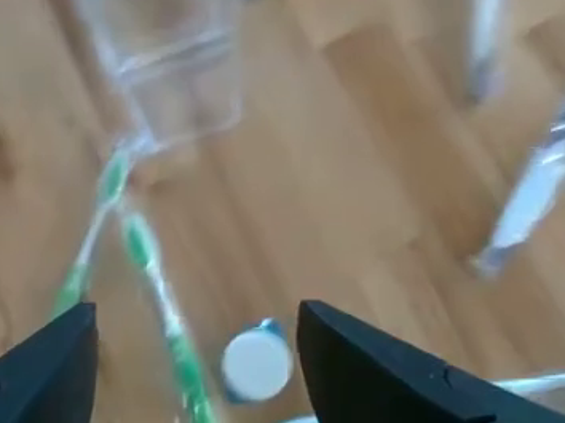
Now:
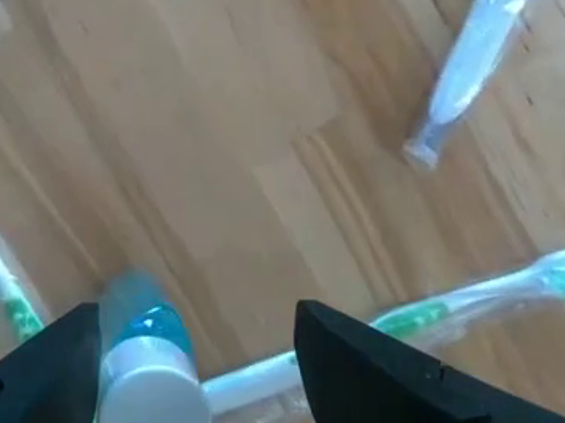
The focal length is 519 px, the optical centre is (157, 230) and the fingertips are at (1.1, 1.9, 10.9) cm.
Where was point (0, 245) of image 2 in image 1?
[172, 295]
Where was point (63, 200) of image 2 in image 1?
[217, 273]
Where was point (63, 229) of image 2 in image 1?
[215, 293]
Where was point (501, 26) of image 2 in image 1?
[549, 185]
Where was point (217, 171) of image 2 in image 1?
[326, 266]
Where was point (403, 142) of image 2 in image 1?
[471, 261]
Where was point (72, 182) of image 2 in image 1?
[226, 261]
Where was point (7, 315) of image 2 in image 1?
[169, 345]
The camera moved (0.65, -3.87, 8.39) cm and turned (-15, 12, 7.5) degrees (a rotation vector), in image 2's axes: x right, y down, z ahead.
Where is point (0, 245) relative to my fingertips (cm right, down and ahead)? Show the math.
Same point in image 1: (172, 295)
Lens distortion: small
With the camera's turn undone = (172, 295) rotated by (15, -12, -7.5) degrees = (61, 163)
Disparity in y = 163 - 245 = -82 px
Pixels from centre = 163 - 230 = -67 px
Depth = (focal length * move down - pixels from centre * move ahead) / disparity = (519 * (-3.87) - (-67) * 8.39) / (-82) = (-2008.53 - (-562.13)) / (-82) = -1446.4 / (-82) = 17.6 cm
Right of the camera = (x - centre x) * depth / focal length = (0 - 157) * 17.6 / 519 = -5.3 cm
Down from the camera = (y - centre y) * depth / focal length = (245 - 230) * 17.6 / 519 = 0.5 cm
From the fingertips = (right, down, depth) - fingertips = (-5.3, 0.5, 17.6) - (1.1, 1.9, 10.9) = (-6.4, -1.4, 6.7) cm
Would the fingertips close on that exact spot? no
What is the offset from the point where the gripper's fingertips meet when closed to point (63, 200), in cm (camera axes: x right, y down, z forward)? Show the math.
Same point in image 1: (217, 273)
Lens distortion: small
With the camera's turn undone = (217, 273) rotated by (15, -12, -7.5) degrees = (104, 135)
Disparity in y = 135 - 200 = -65 px
Pixels from centre = 135 - 230 = -95 px
Depth = (focal length * move down - pixels from centre * move ahead) / disparity = (519 * (-3.87) - (-95) * 8.39) / (-65) = (-2008.53 - (-797.05)) / (-65) = -1211.48 / (-65) = 18.6 cm
Right of the camera = (x - centre x) * depth / focal length = (63 - 157) * 18.6 / 519 = -3.4 cm
Down from the camera = (y - centre y) * depth / focal length = (200 - 230) * 18.6 / 519 = -1.1 cm
From the fingertips = (right, down, depth) - fingertips = (-3.4, -1.1, 18.6) - (1.1, 1.9, 10.9) = (-4.5, -3.0, 7.7) cm
Would the fingertips close on that exact spot? no
